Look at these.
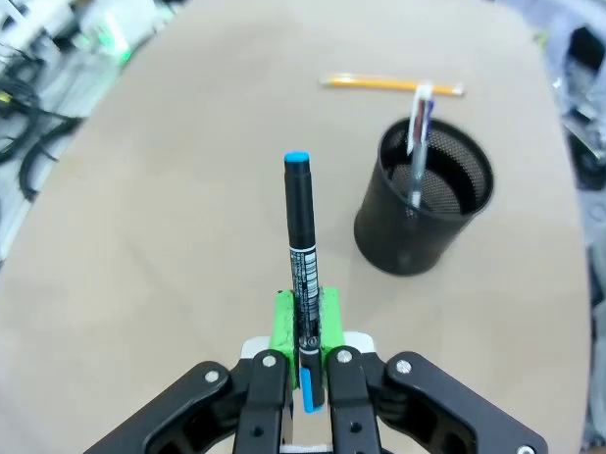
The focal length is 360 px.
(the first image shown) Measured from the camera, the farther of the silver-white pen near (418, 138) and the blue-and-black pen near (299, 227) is the silver-white pen.
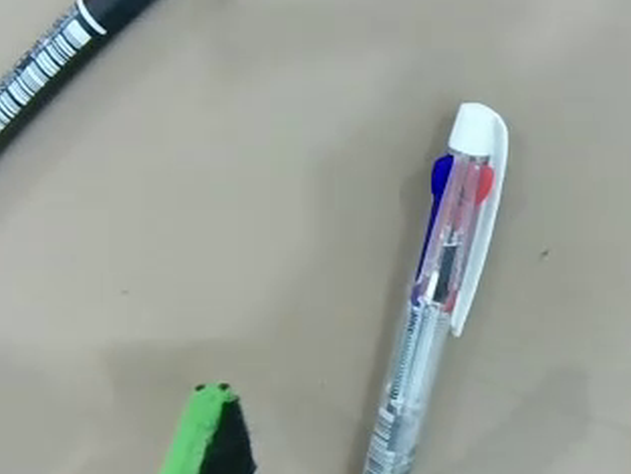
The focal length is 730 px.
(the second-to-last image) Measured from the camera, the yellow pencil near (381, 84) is 385 millimetres away.
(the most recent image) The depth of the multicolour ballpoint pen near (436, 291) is 144 millimetres.
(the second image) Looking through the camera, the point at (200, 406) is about 129 millimetres away.
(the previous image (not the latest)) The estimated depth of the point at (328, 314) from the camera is 123 millimetres.
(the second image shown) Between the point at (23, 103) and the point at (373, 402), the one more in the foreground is the point at (23, 103).
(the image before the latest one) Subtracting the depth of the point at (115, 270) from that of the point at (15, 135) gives 263 millimetres.
